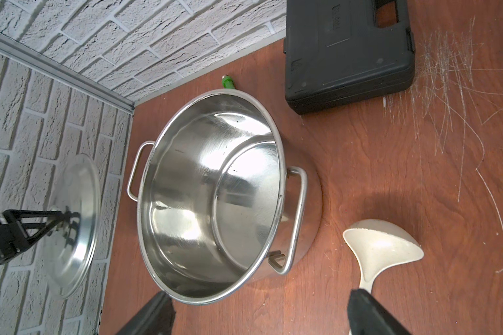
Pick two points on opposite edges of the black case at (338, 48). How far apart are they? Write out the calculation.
Actual size: about 19.7 cm
Edges: (284, 49), (414, 47)
Size in pixels = sqrt((414 - 284)^2 + (49 - 47)^2) = 130 px
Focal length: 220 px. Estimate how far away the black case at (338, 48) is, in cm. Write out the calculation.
Distance from the camera = focal length * actual size / size in pixels = 220 * 19.7 / 130 = 33.3 cm
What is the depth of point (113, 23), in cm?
51.3
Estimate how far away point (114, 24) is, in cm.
51.5
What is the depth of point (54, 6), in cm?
47.8
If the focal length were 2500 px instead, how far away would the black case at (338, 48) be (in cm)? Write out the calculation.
Distance from the camera = focal length * actual size / size in pixels = 2500 * 19.7 / 130 = 378.8 cm
